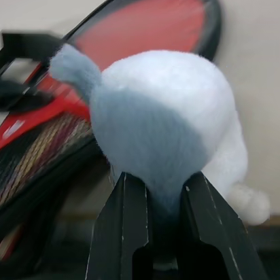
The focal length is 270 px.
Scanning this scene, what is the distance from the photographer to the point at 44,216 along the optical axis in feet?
0.589

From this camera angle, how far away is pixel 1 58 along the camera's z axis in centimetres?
24.9

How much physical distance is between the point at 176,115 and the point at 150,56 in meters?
0.027

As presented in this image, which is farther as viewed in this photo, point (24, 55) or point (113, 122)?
point (24, 55)

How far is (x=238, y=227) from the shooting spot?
6.3 centimetres

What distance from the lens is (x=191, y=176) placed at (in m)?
0.074

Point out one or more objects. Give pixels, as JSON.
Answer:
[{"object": "case", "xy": [33, 157]}]

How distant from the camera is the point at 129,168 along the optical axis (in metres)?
0.074

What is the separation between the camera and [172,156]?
0.072 meters

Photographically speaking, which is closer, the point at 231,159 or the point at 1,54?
the point at 231,159

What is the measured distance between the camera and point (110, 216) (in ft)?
0.210

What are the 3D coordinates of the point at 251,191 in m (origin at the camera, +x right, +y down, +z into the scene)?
(0.046, 0.022, 0.114)

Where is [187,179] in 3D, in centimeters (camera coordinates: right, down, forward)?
(1.3, 1.1, 7.3)

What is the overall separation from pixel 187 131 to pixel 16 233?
153 millimetres

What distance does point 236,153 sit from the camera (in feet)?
0.315

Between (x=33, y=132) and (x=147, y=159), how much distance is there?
142 mm

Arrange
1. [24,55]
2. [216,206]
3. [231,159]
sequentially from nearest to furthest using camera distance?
[216,206] → [231,159] → [24,55]

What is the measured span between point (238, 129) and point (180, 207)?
0.149 feet
